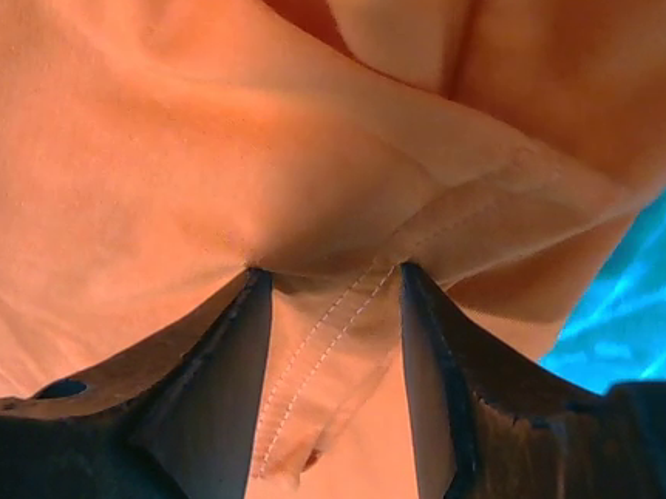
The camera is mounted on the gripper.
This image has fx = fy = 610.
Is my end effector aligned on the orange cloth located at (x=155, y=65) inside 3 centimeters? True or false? False.
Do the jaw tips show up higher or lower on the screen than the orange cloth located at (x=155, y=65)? Lower.
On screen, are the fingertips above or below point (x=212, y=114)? Below.
